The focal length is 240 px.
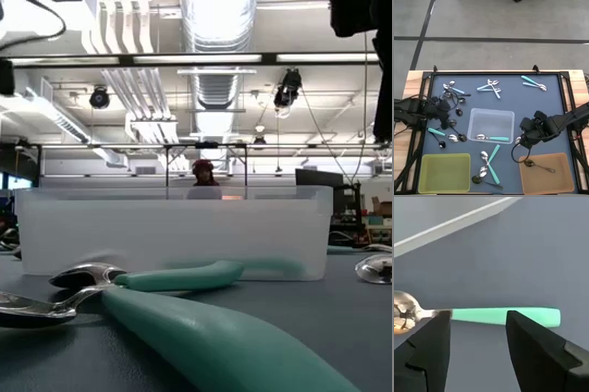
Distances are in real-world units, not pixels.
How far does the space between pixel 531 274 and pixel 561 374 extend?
0.192 m

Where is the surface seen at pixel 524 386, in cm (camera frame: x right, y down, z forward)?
(1.2, 3.4, 9.1)

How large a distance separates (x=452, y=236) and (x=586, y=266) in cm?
14.9

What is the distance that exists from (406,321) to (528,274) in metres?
0.130

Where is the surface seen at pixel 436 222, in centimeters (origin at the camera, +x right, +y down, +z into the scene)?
(-5.4, -7.0, 22.5)

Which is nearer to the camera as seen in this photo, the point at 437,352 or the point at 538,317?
the point at 437,352

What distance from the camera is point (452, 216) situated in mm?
229

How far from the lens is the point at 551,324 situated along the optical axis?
0.247 metres

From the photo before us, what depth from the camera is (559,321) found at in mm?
253

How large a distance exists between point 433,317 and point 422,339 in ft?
0.486

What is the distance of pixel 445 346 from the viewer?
0.086 metres

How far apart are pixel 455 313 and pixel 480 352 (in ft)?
0.152

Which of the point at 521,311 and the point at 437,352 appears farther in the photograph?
the point at 521,311

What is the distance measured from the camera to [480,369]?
0.234 metres

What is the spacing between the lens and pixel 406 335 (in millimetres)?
213

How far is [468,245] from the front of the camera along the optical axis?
233 mm

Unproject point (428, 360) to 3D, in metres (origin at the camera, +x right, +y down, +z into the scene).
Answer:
(-0.017, 0.017, 0.062)

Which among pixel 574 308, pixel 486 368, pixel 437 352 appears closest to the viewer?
pixel 437 352

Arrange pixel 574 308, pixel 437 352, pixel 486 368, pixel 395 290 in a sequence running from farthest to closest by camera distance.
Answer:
pixel 574 308
pixel 486 368
pixel 395 290
pixel 437 352

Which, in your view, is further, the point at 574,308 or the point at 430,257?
the point at 574,308

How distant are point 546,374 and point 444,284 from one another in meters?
0.166

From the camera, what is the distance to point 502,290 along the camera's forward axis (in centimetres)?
24.3

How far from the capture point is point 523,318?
10.0cm
